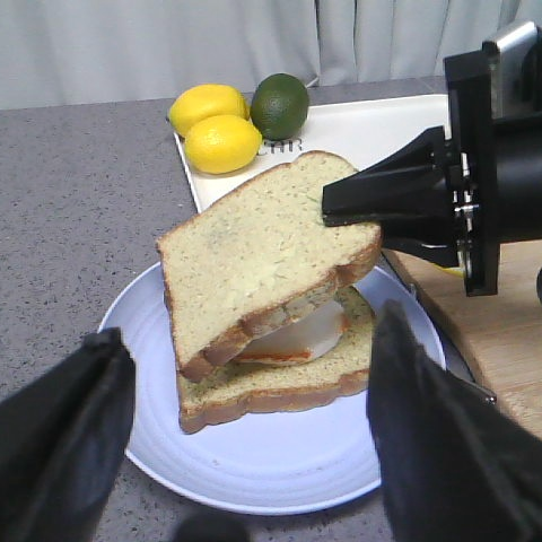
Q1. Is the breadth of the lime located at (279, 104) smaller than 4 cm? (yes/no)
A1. No

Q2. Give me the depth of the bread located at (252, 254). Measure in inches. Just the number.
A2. 12.5

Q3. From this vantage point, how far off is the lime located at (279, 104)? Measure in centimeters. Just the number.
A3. 60.1

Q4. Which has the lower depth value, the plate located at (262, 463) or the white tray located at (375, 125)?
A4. plate

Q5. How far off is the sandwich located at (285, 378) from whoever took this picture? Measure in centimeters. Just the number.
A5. 34.5

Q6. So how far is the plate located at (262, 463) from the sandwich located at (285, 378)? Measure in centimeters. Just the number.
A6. 5.1

